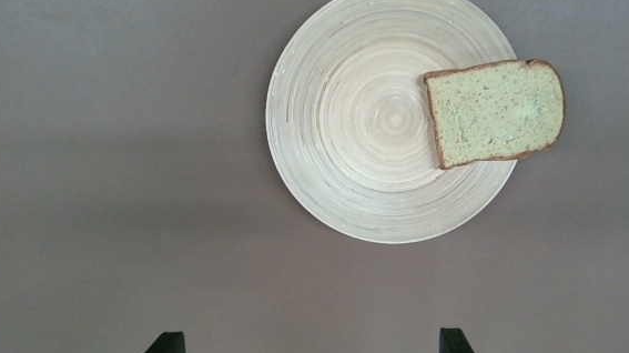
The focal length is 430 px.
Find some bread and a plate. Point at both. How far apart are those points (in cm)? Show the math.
Bread: pixel (496, 111), depth ≈ 48.0 cm
Plate: pixel (361, 127), depth ≈ 52.5 cm
Offset in the image plane ≈ 15.0 cm
Depth offset = 52.5 - 48.0 = 4.5 cm
Distance = √(offset in the image plane² + depth offset²) = √(15.0² + 4.5²) = 15.7 cm
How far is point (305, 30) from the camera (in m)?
0.466
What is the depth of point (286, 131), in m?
0.502
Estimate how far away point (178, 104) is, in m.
0.523
